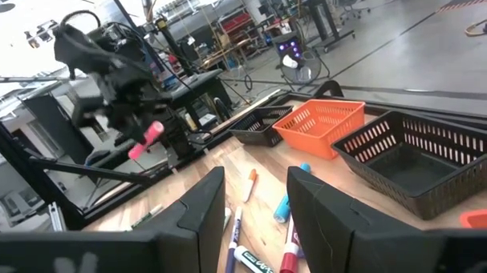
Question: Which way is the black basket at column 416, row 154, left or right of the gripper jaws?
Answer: To line up with the black basket at column 416, row 154, the gripper must shift right.

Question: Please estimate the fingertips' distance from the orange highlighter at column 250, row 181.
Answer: From the fingertips, the distance to the orange highlighter at column 250, row 181 comes to 39.6 centimetres.

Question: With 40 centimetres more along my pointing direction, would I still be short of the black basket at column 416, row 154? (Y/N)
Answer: N

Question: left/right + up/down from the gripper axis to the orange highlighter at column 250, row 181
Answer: Aligning the claw with the orange highlighter at column 250, row 181 in the tool frame takes 2.5 centimetres right and 21.1 centimetres down.

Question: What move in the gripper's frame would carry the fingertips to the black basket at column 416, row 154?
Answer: The fingertips will meet the black basket at column 416, row 154 after a gripper-frame move of 24.5 centimetres right, 10.1 centimetres down and 22.6 centimetres forward.

